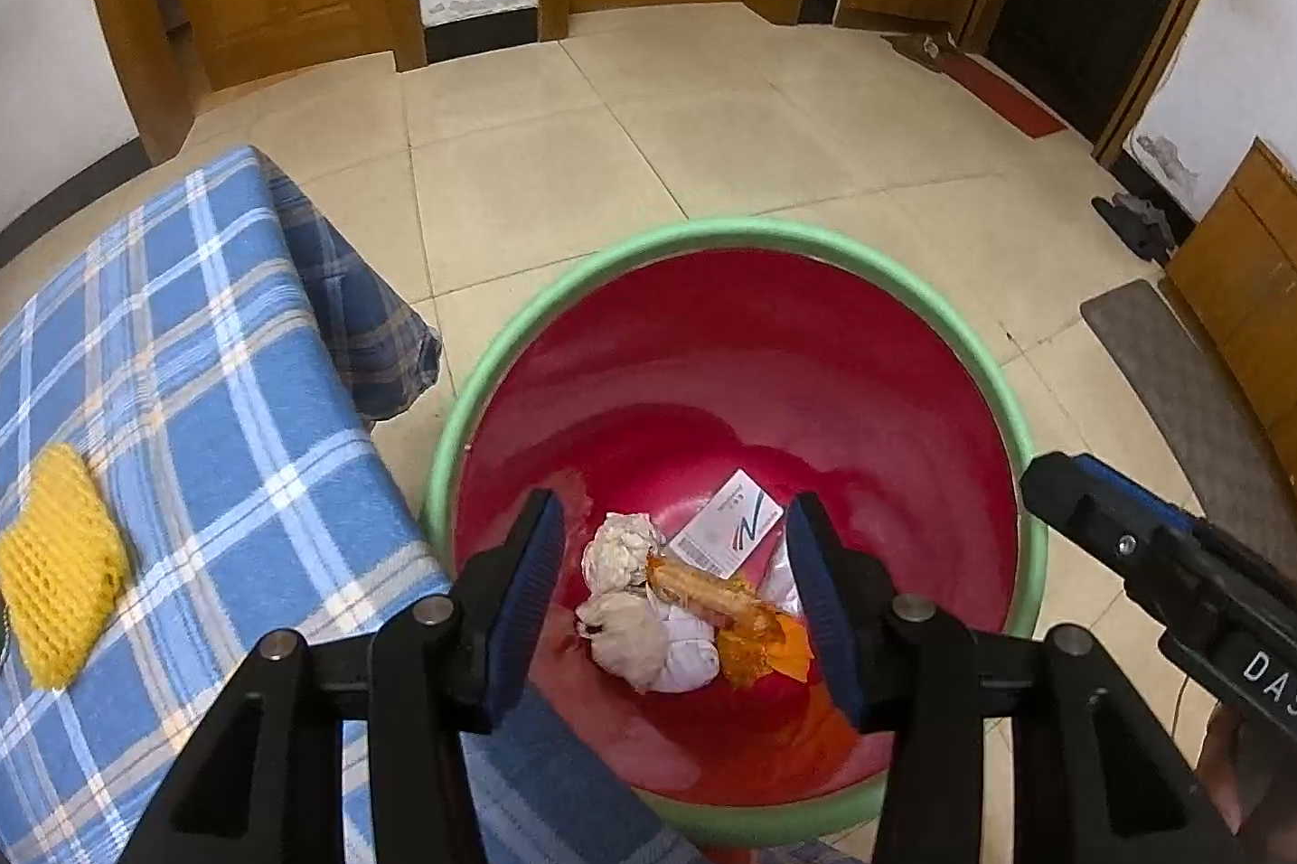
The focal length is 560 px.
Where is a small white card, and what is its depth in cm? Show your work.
Position in the image: (728, 529)
Endpoints: (702, 507), (751, 554)
Span in the image = √((751 - 702)² + (554 - 507)²) = 68 px
Real span ≈ 5.0 cm
Depth = focal length · real span / span in the image = 560 · 5.0 / 68 = 41.2 cm
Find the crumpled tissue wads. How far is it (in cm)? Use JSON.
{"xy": [638, 635], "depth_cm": 33.9}
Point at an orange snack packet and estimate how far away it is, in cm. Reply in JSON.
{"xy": [728, 608], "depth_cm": 33.0}
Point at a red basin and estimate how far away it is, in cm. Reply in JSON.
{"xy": [914, 340], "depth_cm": 24.4}
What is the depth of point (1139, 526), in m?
0.096
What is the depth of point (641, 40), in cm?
156.9
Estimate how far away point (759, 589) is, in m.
0.375
